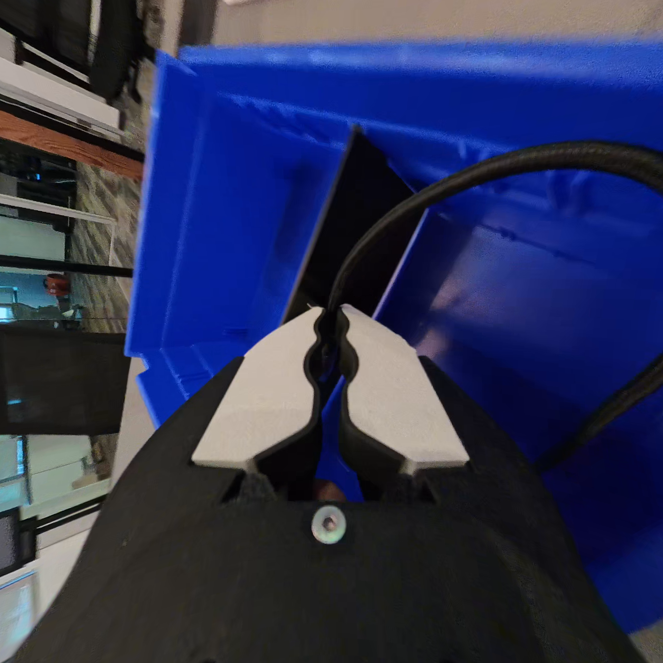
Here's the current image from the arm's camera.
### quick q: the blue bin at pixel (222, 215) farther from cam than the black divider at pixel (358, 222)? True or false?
True

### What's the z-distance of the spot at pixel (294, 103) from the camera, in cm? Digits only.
11.8

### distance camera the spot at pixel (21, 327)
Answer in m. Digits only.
0.739

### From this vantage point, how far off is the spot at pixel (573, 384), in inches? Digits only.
4.8

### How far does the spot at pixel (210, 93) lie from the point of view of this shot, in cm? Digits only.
17.2

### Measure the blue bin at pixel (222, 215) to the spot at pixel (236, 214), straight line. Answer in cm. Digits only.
1.1

